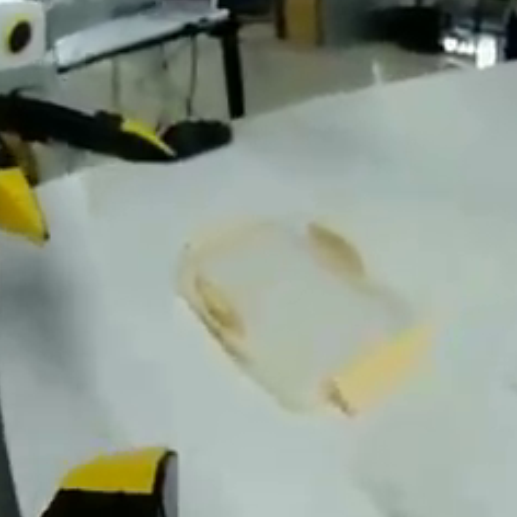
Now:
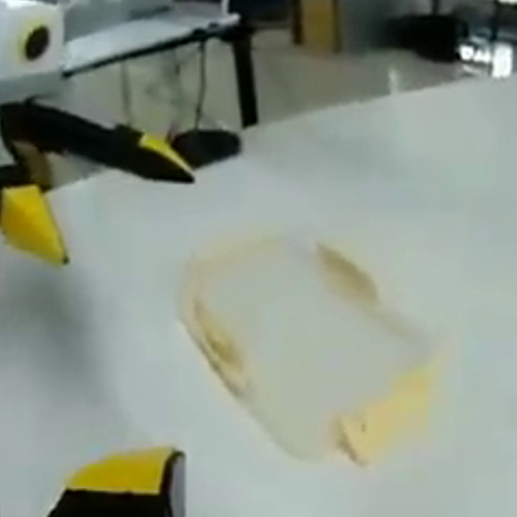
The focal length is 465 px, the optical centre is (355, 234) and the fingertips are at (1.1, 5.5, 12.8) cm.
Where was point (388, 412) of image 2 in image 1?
[376, 370]
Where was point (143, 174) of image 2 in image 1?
[125, 157]
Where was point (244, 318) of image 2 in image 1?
[243, 291]
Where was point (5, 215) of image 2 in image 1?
out of view
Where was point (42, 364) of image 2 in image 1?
[50, 340]
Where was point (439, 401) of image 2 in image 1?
[424, 362]
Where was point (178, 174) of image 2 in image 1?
[159, 155]
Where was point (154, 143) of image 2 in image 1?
[136, 128]
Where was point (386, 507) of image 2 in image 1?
[377, 453]
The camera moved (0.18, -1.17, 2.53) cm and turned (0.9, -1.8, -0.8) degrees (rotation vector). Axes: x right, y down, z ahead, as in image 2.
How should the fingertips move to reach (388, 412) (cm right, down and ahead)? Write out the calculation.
Same point in image 1: (376, 370)
Lens distortion: too large to triangulate
Depth by eye ≈ 23.6 cm
Right of the camera ≈ 1.8 cm
Down from the camera ≈ 9.6 cm
Offset = (right, down, depth) − fingertips = (1.8, 9.6, 23.6) − (1.1, 5.5, 12.8) = (0.7, 4.1, 10.8) cm
Is that point where the fingertips would close? no
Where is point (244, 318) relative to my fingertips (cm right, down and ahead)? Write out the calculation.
Same point in image 1: (243, 291)
Lens distortion: too large to triangulate
Depth by eye ≈ 30.3 cm
Right of the camera ≈ -7.5 cm
Down from the camera ≈ 5.7 cm
Offset = (right, down, depth) − fingertips = (-7.5, 5.7, 30.3) − (1.1, 5.5, 12.8) = (-8.6, 0.2, 17.5) cm
Is that point where the fingertips would close? no
